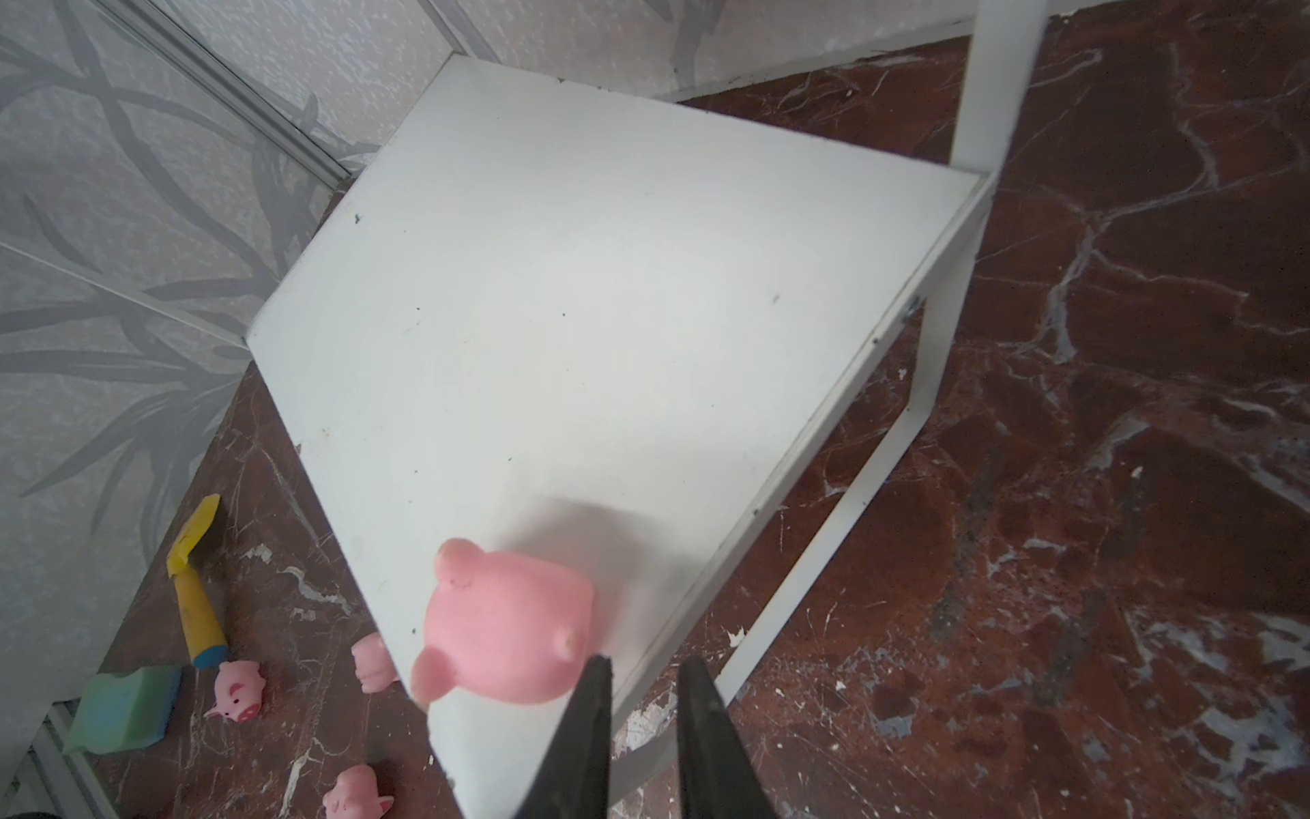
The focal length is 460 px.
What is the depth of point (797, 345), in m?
0.119
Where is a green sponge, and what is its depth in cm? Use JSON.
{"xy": [125, 706], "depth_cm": 42.6}
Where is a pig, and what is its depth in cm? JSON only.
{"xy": [507, 624], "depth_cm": 10.0}
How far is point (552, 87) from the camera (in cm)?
21.2
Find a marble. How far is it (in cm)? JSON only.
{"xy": [1044, 643], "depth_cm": 20.0}
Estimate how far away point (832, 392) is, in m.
0.111
